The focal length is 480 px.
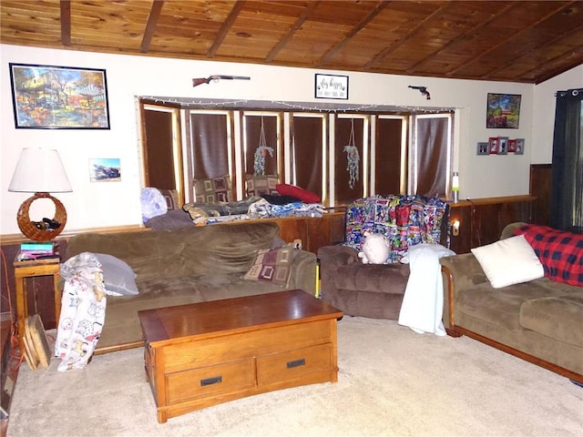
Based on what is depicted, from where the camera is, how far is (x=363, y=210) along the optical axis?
4.86 metres

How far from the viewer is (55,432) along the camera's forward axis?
8.42 ft

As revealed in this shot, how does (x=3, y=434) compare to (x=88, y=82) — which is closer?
(x=3, y=434)

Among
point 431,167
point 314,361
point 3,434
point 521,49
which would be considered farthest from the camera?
point 431,167

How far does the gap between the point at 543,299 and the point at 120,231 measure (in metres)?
3.43

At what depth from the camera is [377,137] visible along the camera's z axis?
636 centimetres

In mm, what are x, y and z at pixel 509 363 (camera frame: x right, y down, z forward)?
(1501, 999, 3332)

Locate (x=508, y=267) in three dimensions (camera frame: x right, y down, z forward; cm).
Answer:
(164, 37, 365)

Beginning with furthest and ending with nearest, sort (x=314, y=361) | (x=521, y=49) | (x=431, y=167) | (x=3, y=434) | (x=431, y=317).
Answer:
(x=431, y=167), (x=521, y=49), (x=431, y=317), (x=314, y=361), (x=3, y=434)

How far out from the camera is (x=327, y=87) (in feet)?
17.3

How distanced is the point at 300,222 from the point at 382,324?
4.66 ft

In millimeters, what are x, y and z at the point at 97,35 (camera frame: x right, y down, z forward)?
(-1609, -1511, 4008)

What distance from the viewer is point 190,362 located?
2.72 meters

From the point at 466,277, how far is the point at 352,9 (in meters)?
2.45

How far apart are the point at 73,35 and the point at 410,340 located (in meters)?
3.66

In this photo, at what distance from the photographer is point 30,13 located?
11.8 ft

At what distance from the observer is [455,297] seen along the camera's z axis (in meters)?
3.75

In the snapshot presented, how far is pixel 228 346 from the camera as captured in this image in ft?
9.19

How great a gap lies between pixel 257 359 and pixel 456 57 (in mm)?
4223

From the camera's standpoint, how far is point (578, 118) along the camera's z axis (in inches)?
237

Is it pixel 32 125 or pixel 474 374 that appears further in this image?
pixel 32 125

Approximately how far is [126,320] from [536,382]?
111 inches

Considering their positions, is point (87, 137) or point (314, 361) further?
point (87, 137)
